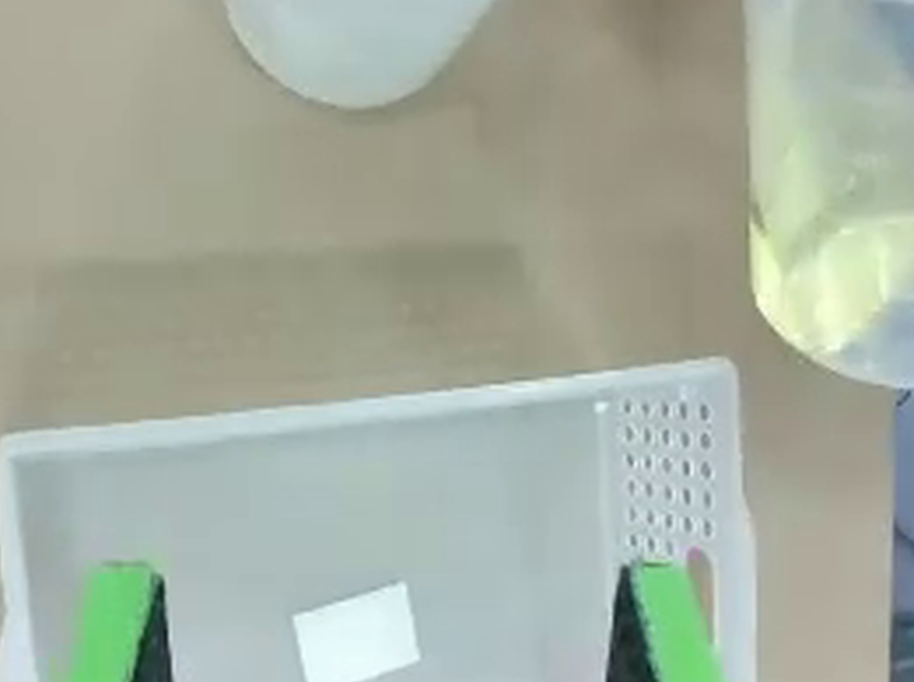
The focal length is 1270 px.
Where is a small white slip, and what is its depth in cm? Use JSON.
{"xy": [358, 638], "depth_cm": 50.3}
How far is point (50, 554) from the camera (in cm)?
45.6
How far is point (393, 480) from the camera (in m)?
0.51
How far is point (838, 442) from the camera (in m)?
0.61
